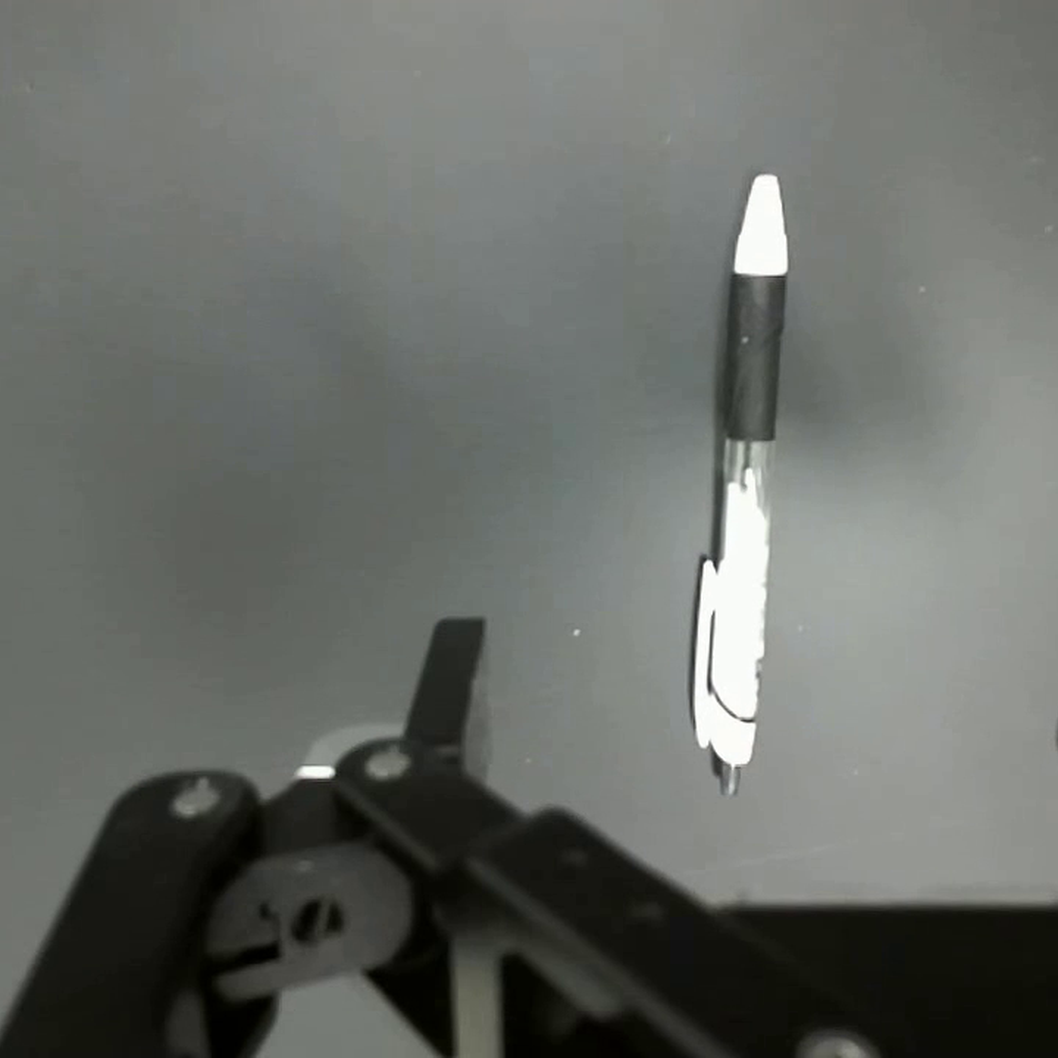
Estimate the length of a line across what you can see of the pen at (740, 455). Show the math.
Actual size ~ 14.0 cm
Edges: (720, 786), (758, 178)
Apparent size = sqrt((758 - 720)**2 + (786 - 178)**2) = 609 px
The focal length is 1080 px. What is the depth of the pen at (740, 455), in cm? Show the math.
Depth = focal length * actual size / apparent size = 1080 * 14.0 / 609 = 24.8 cm
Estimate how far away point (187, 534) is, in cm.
24.6
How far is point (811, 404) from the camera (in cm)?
23.8
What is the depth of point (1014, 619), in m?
0.25
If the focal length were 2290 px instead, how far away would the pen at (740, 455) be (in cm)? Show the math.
Depth = focal length * actual size / apparent size = 2290 * 14.0 / 609 = 52.6 cm
